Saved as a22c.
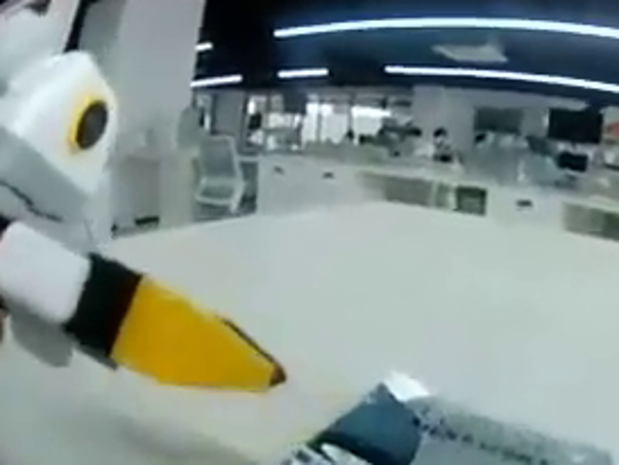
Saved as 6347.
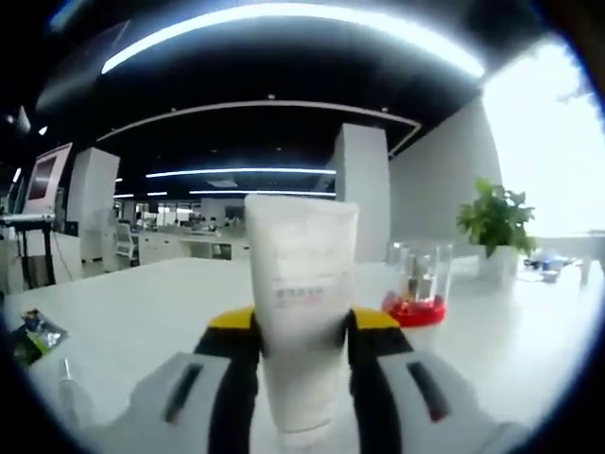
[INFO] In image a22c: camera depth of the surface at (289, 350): 1ft
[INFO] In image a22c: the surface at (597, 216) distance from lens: 7ft
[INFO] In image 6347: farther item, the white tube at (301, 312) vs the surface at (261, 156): the surface at (261, 156)
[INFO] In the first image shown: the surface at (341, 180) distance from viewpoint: 10ft
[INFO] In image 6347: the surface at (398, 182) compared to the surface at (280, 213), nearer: the surface at (280, 213)
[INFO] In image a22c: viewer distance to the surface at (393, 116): 17ft
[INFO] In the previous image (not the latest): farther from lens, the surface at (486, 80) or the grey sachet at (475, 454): the surface at (486, 80)
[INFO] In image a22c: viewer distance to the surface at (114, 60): 14ft
